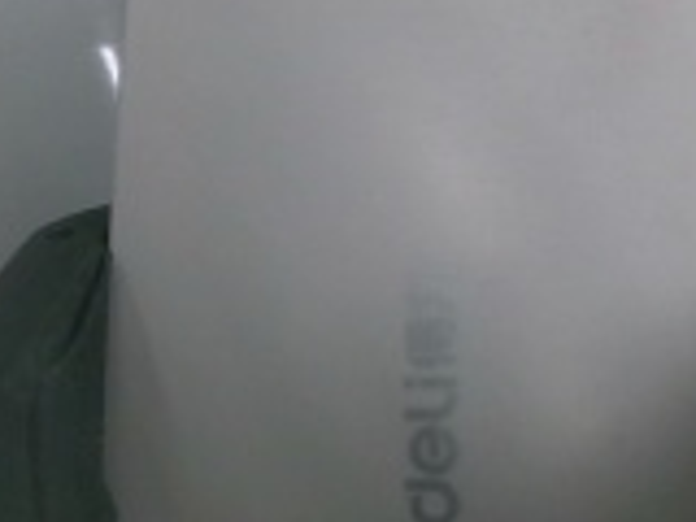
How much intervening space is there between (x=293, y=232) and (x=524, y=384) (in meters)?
0.02

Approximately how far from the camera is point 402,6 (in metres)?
0.09

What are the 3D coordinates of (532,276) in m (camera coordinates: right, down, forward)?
(0.016, 0.001, 0.082)

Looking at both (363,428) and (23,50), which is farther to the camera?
(23,50)

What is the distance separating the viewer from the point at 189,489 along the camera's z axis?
0.08m

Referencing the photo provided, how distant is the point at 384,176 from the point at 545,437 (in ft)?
0.09

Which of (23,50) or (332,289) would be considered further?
(23,50)

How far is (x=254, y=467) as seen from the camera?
8.2 cm

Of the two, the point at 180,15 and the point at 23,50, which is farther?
the point at 23,50

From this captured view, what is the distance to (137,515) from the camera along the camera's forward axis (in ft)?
0.27

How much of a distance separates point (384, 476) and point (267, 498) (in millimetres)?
10

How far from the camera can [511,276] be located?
3.21 inches

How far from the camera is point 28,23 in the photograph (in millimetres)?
121

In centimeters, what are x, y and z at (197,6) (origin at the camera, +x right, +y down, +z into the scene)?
(-1.4, -2.4, 8.8)

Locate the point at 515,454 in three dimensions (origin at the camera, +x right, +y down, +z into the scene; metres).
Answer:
(0.014, 0.016, 0.080)

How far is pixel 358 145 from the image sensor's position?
0.08m

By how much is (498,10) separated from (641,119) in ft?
0.05

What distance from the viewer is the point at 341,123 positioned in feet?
0.28

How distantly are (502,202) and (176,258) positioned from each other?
0.096 ft

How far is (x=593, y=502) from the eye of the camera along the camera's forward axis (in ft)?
0.26
